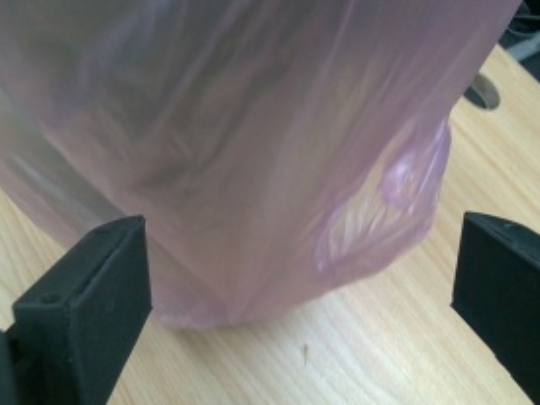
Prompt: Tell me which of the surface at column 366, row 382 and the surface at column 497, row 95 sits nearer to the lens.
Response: Between the surface at column 366, row 382 and the surface at column 497, row 95, the lens is nearest to the surface at column 366, row 382.

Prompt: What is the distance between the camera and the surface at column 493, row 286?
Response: The surface at column 493, row 286 is at a depth of 8.5 centimetres.

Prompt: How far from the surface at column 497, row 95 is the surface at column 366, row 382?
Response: Between the surface at column 366, row 382 and the surface at column 497, row 95, the distance is 30.4 centimetres.

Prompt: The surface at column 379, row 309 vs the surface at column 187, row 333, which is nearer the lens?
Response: For the surface at column 379, row 309 versus the surface at column 187, row 333, closer to the camera is the surface at column 187, row 333.

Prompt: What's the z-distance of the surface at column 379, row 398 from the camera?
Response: In this image, the depth of the surface at column 379, row 398 is roughly 23.3 centimetres.

